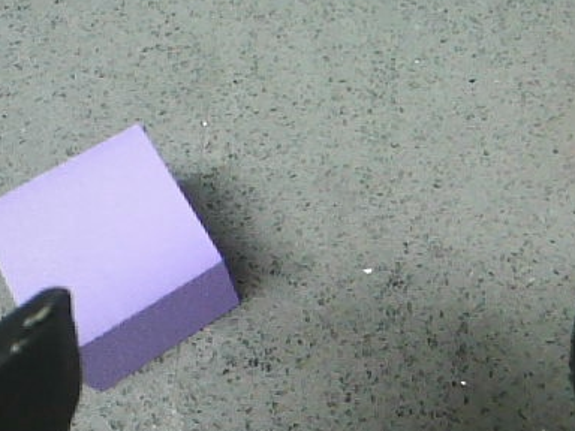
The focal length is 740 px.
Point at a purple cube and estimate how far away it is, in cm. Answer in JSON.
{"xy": [108, 246], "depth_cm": 24.0}
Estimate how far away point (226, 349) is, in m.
0.28
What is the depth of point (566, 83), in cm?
33.8
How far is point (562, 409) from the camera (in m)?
0.28
